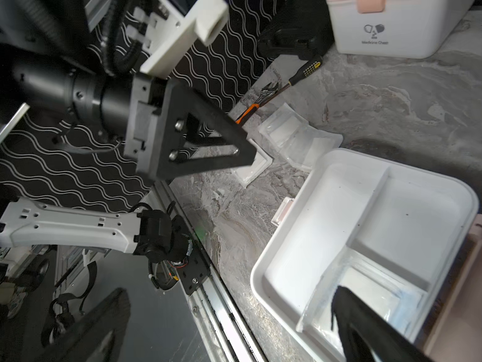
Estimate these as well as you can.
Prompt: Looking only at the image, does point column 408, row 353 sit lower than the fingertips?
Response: Yes.

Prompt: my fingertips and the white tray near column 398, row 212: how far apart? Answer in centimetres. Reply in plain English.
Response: From the end effector fingertips to the white tray it is 24.3 cm.

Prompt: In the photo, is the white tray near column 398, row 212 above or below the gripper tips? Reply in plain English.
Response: The white tray near column 398, row 212 appears above the gripper tips in the photo.

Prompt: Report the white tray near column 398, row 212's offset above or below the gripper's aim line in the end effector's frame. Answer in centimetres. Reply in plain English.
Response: The gripper's vertical error to the white tray near column 398, row 212, expressed in its own frame, is 5.0 cm down.

